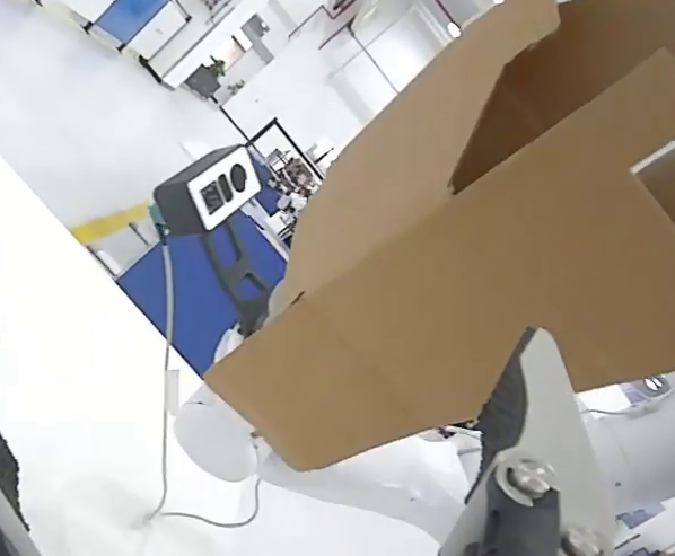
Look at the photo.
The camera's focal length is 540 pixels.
- Which lies at the greater depth: the spot at <189, 350> or the spot at <535, 442>? Format: JSON
- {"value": "spot at <189, 350>"}
- Say how far the spot at <189, 350> is from the spot at <304, 67>. Measure in feet. Format: JSON
- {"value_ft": 20.7}
- How much farther off is the spot at <304, 67> than the spot at <113, 11> (feet)? Format: JSON
- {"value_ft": 4.5}
- Please report the distance between the lens and the spot at <23, 130>. Measure in feet. Format: JSON
- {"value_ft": 8.6}
- At what distance from the camera does the spot at <370, 214> appear (feet)? Format: JSON
- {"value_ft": 0.7}
- Say how far the spot at <113, 11> is from the spot at <535, 442>. Measure in feet. Format: JSON
- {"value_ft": 21.7}
- Estimate how far the spot at <23, 130> lies from the spot at <551, 174> in the physical scene. Measure in feet. Format: JSON
- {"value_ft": 10.1}
- Estimate the camera's range to the spot at <551, 174>. Measure in feet. Format: JSON
- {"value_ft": 0.5}
